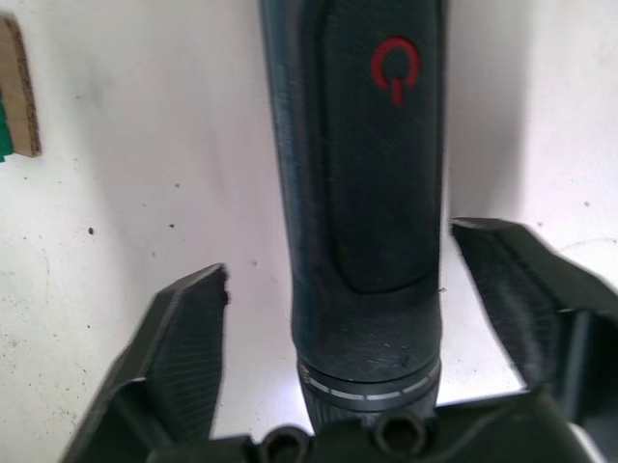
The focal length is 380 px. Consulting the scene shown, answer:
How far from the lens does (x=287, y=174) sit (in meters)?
0.080

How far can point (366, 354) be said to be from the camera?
3.55 inches

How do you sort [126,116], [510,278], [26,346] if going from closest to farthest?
[510,278] → [126,116] → [26,346]

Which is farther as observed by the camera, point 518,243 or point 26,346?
point 26,346

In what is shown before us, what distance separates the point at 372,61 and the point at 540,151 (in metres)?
0.051

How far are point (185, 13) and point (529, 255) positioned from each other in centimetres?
9.5

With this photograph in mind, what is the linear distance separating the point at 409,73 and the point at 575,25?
4.3 cm

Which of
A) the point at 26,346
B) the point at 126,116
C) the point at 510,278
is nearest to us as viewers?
the point at 510,278

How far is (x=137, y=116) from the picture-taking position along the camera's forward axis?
104 mm

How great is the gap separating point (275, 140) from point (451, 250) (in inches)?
2.13

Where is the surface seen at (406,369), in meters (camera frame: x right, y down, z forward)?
(0.024, 0.034, 0.092)

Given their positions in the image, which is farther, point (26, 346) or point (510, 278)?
point (26, 346)

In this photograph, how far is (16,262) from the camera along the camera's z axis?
0.138 metres

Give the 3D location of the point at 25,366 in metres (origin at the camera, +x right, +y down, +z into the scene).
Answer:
(-0.121, 0.058, 0.160)

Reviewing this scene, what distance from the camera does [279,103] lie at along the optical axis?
7.5 cm

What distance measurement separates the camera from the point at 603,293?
0.206 ft

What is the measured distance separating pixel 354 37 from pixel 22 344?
17.5 centimetres

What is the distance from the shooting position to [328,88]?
6.9cm

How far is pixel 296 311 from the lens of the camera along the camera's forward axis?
9.3 centimetres

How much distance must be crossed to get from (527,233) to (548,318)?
2.4 cm

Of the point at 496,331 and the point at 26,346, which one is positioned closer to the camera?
the point at 496,331

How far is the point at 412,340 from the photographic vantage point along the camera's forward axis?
90 millimetres

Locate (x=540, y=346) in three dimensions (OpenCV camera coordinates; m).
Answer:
(0.042, 0.021, 0.068)
